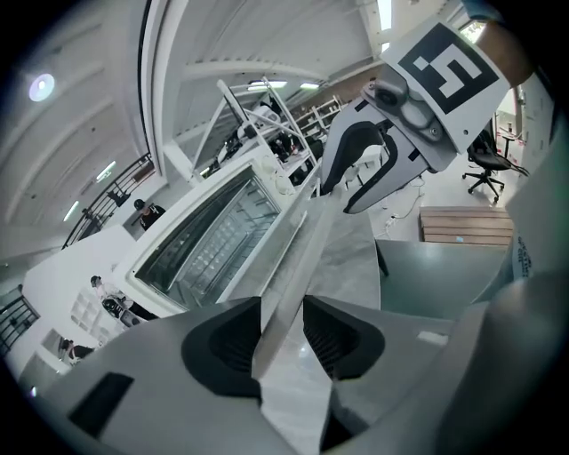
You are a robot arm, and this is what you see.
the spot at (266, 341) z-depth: 3.0 inches
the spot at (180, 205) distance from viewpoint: 7.2 inches
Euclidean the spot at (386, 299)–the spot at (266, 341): 38.1 inches
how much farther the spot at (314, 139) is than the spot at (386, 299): 63.7 inches
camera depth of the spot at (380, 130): 3.9 inches
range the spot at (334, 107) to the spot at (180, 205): 240.7 inches
